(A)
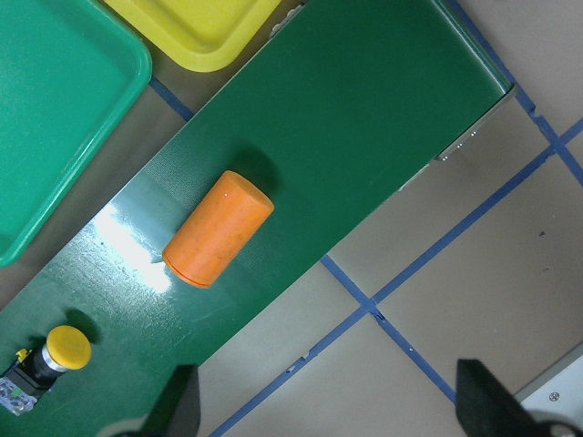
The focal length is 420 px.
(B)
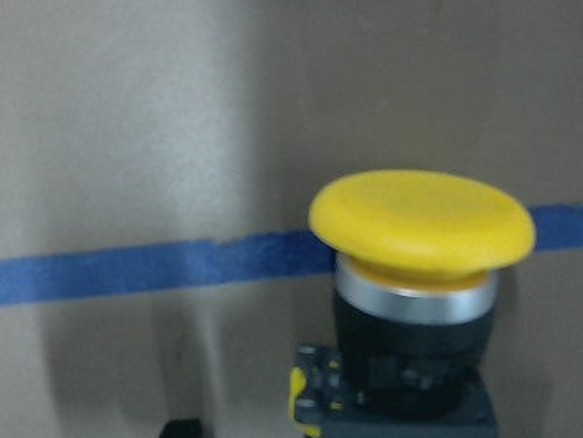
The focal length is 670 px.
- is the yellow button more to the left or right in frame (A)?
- left
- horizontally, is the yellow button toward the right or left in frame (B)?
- right
